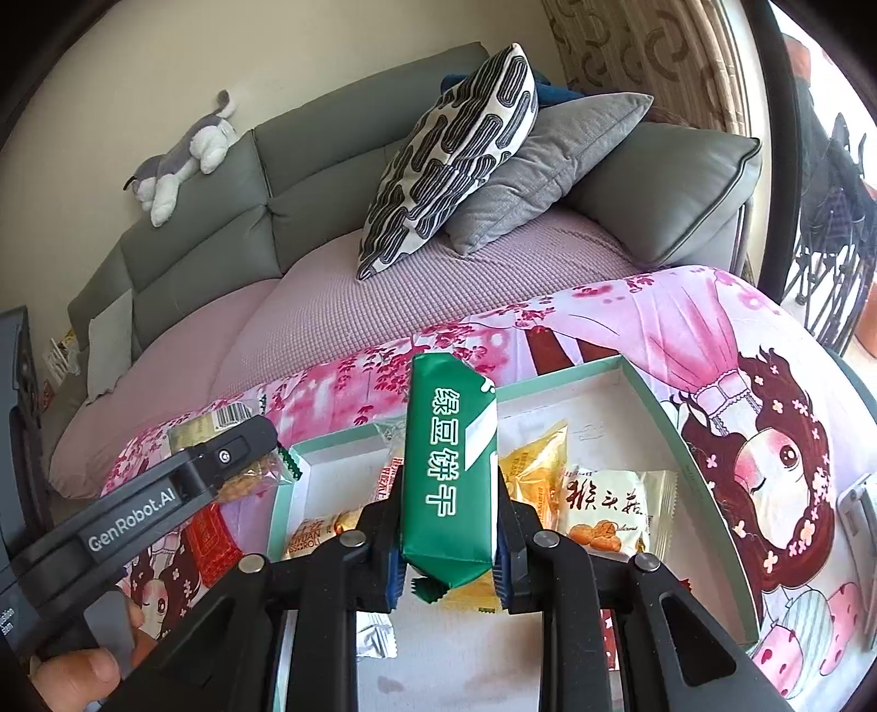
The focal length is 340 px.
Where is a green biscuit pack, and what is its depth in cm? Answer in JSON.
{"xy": [452, 468], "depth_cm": 8.9}
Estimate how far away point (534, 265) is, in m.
0.414
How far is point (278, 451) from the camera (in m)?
0.150
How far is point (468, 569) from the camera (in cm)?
7.8
